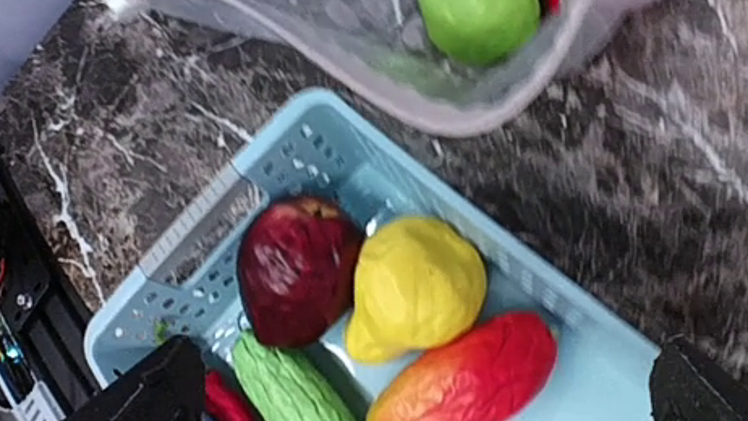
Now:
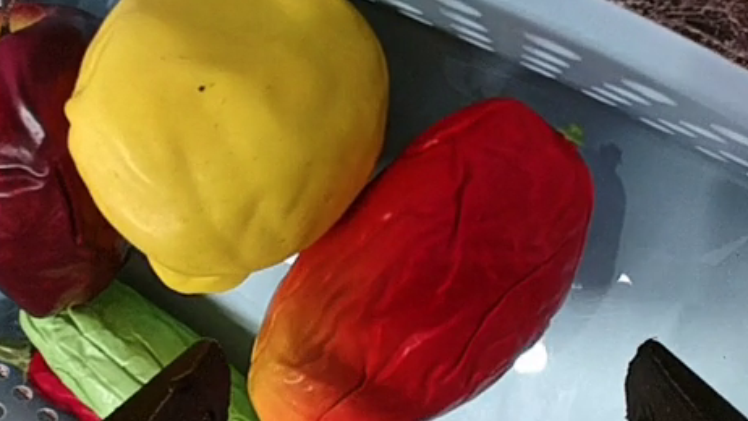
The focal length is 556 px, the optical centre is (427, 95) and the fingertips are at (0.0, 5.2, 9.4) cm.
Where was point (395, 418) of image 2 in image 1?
out of view
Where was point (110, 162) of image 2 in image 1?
[387, 286]
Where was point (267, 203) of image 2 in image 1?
[437, 319]
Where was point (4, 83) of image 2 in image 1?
[328, 238]
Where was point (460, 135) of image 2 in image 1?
[510, 319]
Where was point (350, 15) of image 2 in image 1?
[481, 262]
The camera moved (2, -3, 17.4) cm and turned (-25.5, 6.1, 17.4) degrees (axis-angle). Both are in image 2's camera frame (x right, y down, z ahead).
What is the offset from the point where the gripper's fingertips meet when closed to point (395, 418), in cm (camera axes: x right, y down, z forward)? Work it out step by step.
Same point in image 1: out of view, so can't triangulate
Depth ≈ 10.4 cm
Right of the camera ≈ -0.7 cm
Down from the camera ≈ 6.8 cm
Offset = (right, down, depth) − fingertips = (-0.7, 6.8, 10.4) − (0.0, 5.2, 9.4) = (-0.7, 1.6, 1.0) cm
Between the fingers? no
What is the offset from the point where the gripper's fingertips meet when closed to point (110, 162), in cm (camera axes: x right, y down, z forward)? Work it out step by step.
Same point in image 1: (387, 286)
Lens distortion: too large to triangulate
Depth ≈ 8.6 cm
Right of the camera ≈ -5.6 cm
Down from the camera ≈ 1.2 cm
Offset = (right, down, depth) − fingertips = (-5.6, 1.2, 8.6) − (0.0, 5.2, 9.4) = (-5.6, -4.0, -0.8) cm
Between the fingers? no
